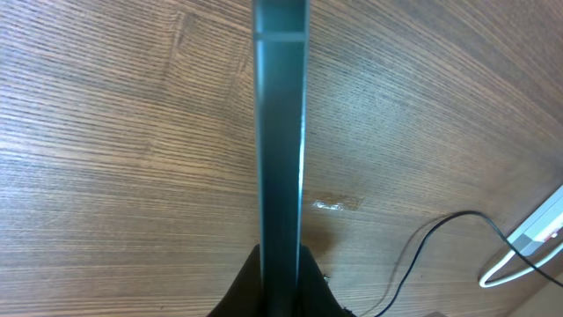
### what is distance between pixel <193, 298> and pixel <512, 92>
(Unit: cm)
34.9 centimetres

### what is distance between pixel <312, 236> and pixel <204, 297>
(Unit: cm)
11.7 centimetres

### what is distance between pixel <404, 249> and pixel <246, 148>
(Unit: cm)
26.0 centimetres

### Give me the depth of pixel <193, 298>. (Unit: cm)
26.2 centimetres

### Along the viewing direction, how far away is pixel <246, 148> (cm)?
19.5 centimetres

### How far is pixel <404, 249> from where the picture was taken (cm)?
34.8 centimetres

